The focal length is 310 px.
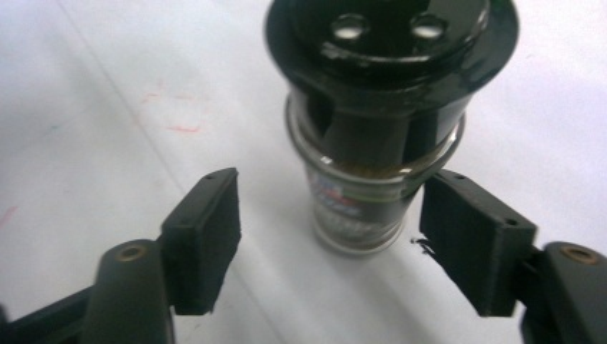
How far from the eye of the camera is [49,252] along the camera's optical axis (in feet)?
0.487

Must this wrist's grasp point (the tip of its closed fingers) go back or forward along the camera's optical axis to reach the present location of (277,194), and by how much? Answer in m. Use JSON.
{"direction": "forward", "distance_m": 0.037}

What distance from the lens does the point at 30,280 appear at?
14.3 cm

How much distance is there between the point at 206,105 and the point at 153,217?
6.9cm

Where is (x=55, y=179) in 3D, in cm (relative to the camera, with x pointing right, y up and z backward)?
(-13.4, -0.4, -16.7)

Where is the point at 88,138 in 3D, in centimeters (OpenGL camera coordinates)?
(-12.3, 2.0, -17.8)

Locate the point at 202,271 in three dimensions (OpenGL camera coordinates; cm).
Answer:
(-2.2, -2.2, -6.8)

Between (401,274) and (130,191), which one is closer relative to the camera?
(401,274)

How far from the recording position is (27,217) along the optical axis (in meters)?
0.159

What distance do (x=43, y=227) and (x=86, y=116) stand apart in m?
0.068

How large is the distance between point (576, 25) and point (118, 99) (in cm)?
27.4

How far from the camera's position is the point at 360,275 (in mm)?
129

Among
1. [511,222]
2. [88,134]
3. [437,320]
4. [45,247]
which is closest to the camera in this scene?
[511,222]

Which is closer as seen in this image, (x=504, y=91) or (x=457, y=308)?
(x=457, y=308)

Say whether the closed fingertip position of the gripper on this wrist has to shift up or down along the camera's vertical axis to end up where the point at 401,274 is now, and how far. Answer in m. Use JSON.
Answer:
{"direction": "down", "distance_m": 0.033}

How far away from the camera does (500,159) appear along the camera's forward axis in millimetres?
146

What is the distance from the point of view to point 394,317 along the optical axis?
121mm

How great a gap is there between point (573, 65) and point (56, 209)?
28.3 cm

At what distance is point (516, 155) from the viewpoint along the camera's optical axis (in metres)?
0.146

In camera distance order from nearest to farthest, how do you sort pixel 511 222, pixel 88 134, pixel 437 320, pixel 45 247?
pixel 511 222
pixel 437 320
pixel 45 247
pixel 88 134

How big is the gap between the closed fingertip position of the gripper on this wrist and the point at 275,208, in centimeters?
4.1

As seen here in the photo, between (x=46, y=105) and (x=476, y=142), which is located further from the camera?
(x=46, y=105)

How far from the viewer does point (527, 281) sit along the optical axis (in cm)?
6.4

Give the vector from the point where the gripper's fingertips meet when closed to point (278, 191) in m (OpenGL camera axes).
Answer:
(-0.020, -0.001, -0.038)

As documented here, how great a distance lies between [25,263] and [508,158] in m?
0.235

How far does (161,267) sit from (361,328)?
88mm

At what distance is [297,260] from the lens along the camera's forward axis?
0.135m
